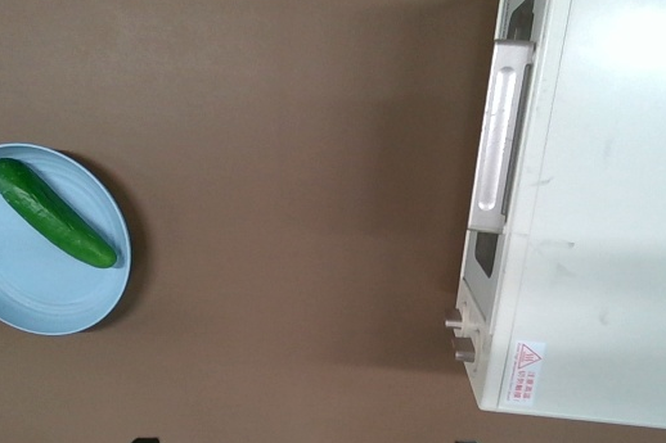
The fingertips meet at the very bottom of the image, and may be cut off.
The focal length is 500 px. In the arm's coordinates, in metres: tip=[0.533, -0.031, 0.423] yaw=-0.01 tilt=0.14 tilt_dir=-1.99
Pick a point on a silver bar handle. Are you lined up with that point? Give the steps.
Silver bar handle: at (512, 53)
Spot straight below the gripper: (361, 222)
Offset right in the picture ≈ 0.110 m
Offset up in the picture ≈ 0.146 m
Picture right, in the arm's axes = (cos(yaw), sin(yaw)) = (cos(-0.01), sin(-0.01)) = (1.000, -0.010)
Picture up, in the arm's axes = (-sin(yaw), cos(yaw)) = (0.010, 1.000)
Move = offset right · picture right + offset up · picture up = 0.110 · (1.000, -0.010) + 0.146 · (0.010, 1.000) = (0.111, 0.145) m
New position = tip + move = (0.533, -0.031) + (0.111, 0.145) = (0.644, 0.114) m
Length of the move = √(0.111² + 0.145²) = 0.183 m
Lined up (within 0.02 m)? 0.183 ≥ 0.02, so no
